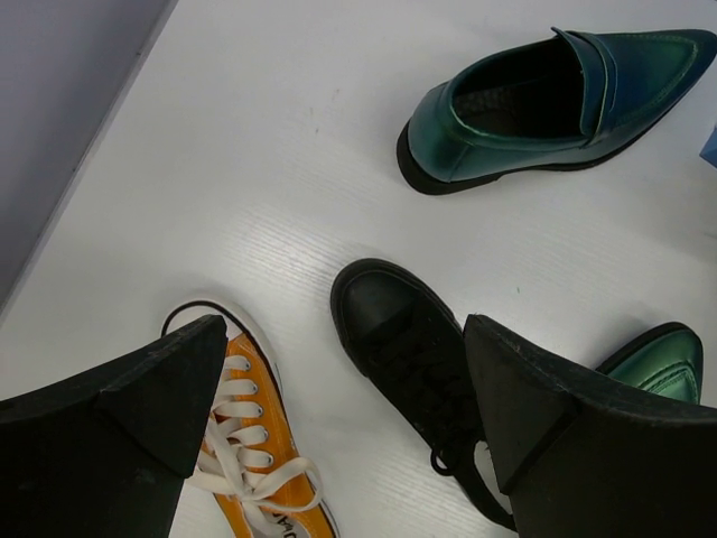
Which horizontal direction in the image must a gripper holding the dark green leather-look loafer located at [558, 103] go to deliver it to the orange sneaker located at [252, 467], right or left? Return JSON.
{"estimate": "left"}
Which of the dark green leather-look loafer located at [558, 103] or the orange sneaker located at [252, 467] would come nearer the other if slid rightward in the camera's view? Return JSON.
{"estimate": "the orange sneaker"}
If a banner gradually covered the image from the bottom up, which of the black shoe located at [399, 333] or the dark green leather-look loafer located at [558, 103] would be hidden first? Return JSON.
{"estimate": "the black shoe"}
